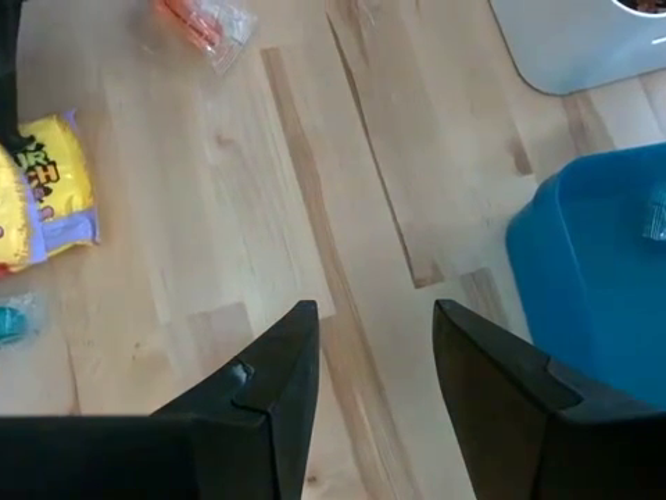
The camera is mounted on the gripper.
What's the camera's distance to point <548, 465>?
0.061 m
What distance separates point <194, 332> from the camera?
0.230 m
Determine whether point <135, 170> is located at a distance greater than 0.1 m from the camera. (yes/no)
yes
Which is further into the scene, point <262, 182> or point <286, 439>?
point <262, 182>
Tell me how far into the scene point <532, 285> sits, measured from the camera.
0.221 m
